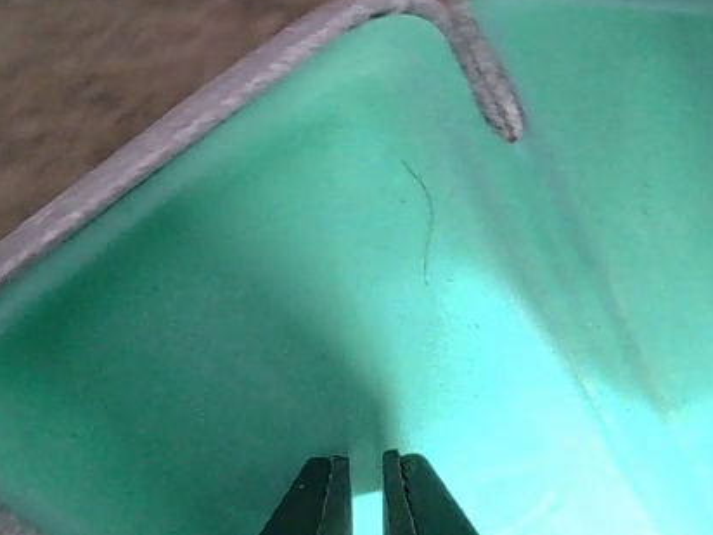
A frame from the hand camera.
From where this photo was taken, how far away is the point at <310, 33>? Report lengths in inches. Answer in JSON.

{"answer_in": 3.0}

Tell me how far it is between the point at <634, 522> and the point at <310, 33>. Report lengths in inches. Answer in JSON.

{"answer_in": 4.2}

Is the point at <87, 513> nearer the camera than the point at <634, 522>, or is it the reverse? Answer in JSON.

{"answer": "point at <87, 513>"}

